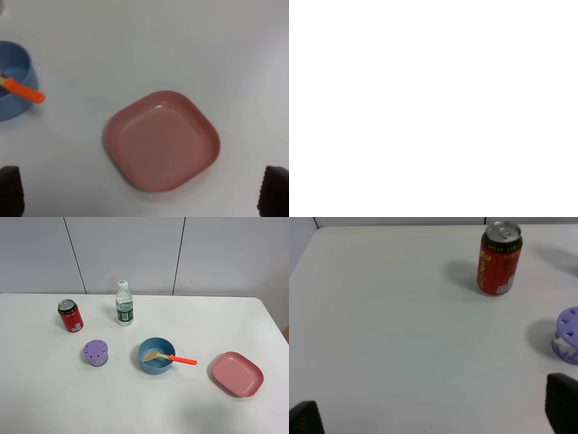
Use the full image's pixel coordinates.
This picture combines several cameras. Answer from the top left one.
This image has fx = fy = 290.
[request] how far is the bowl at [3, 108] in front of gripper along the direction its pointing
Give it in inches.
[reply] Something like 10.7 in.
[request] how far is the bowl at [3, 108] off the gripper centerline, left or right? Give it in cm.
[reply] Something like 18.3 cm left.
